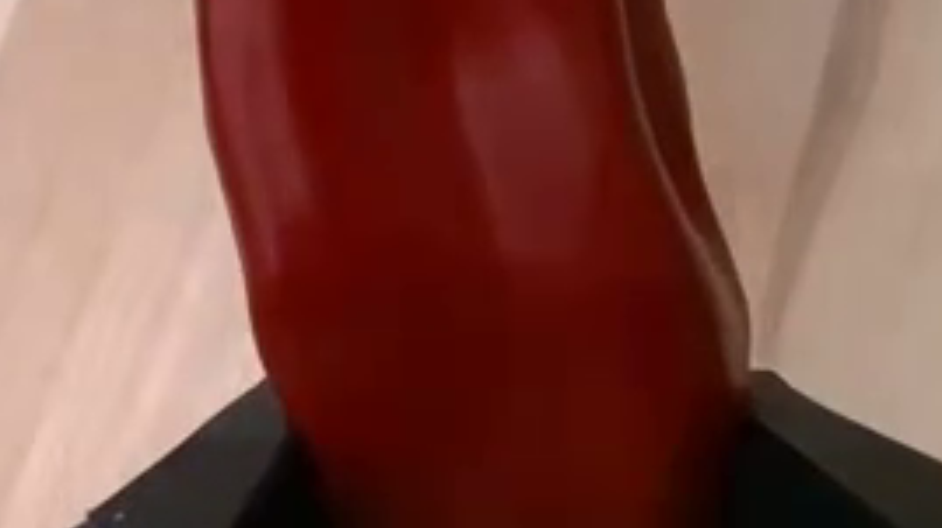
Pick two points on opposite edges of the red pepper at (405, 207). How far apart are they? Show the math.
Real span ~ 3.7 cm
Edges: (239, 239), (696, 152)
Span in pixels = sqrt((696 - 239)**2 + (239 - 152)**2) = 465 px
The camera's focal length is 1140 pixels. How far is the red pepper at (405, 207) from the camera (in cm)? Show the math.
Depth = focal length * real span / span in pixels = 1140 * 3.7 / 465 = 9.1 cm
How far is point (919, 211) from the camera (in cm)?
23.4
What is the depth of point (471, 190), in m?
0.083
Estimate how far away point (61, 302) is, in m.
0.256
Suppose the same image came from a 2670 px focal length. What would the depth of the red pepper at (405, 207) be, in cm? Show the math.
Depth = focal length * real span / span in pixels = 2670 * 3.7 / 465 = 21.2 cm
